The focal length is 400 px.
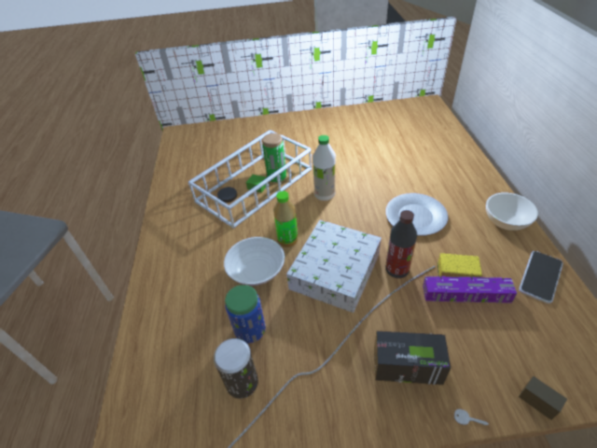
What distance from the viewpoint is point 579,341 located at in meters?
0.82

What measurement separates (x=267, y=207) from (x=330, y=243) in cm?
27.3

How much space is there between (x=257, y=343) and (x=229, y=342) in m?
0.14

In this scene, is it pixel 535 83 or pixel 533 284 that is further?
pixel 535 83

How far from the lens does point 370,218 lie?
1107mm

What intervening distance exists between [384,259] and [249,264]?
1.118ft

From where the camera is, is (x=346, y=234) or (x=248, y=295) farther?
(x=346, y=234)

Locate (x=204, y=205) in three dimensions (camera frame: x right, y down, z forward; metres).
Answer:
(-0.275, -0.053, 1.172)

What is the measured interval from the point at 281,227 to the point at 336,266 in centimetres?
17.7

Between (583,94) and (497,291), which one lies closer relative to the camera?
(497,291)

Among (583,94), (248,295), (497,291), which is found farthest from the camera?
(583,94)

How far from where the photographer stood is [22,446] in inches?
53.61

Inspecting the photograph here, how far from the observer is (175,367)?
32.92 inches

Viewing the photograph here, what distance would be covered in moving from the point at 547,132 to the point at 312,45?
30.68 inches

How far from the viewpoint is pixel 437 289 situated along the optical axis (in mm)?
887

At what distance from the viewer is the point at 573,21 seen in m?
0.97

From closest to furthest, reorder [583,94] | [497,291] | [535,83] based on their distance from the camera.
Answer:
[497,291], [583,94], [535,83]

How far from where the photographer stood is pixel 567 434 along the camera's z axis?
1173 mm

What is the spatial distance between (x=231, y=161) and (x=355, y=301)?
2.254 feet

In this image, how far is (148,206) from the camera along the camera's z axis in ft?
3.94

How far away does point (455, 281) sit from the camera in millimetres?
899

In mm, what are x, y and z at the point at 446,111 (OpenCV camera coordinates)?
(544, -414, 1472)

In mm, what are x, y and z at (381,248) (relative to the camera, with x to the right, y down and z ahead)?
(215, 64, 1028)
